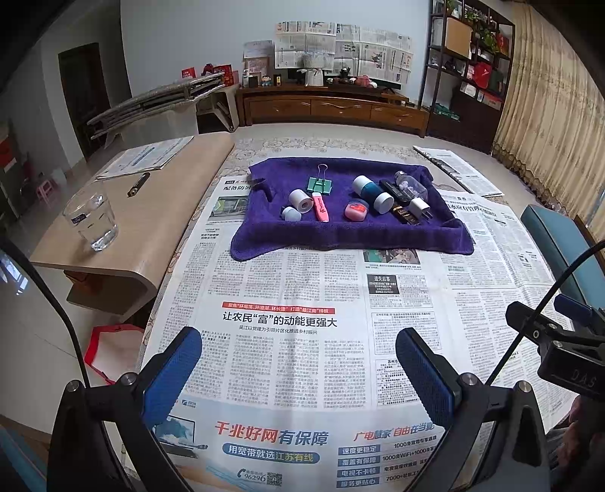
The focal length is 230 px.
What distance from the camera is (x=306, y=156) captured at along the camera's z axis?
1.731ft

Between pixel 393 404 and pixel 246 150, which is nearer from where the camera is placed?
pixel 393 404

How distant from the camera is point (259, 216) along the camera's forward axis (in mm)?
325

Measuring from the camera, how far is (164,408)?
64 mm

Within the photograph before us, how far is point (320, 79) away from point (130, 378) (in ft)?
7.495

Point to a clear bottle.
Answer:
(411, 184)

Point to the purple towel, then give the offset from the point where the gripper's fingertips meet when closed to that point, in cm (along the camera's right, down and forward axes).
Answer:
(340, 231), offset (5.6, -7.9, 18.0)

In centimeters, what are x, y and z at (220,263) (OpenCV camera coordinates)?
(-11.0, 0.0, 31.4)

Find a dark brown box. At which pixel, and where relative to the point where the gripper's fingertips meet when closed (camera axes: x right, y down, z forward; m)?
(405, 214), offset (0.182, -0.117, 0.230)

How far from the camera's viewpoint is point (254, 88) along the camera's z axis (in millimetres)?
1634

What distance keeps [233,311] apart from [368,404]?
0.185 meters

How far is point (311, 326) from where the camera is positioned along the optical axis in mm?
257

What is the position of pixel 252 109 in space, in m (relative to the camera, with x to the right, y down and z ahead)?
(-0.432, -1.425, 1.781)

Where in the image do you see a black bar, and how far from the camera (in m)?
[393,189], 0.408 m

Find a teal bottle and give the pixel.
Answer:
(373, 194)

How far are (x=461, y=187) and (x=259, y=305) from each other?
562 mm

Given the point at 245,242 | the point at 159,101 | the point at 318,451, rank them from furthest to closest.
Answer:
1. the point at 159,101
2. the point at 245,242
3. the point at 318,451

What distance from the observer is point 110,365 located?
37.2cm

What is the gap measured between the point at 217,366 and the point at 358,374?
0.493 feet

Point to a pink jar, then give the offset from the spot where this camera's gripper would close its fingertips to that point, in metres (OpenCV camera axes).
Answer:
(356, 210), offset (0.090, -0.117, 0.221)

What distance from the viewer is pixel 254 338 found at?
0.809 feet

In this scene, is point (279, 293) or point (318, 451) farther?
point (279, 293)

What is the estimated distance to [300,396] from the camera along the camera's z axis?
0.677 feet
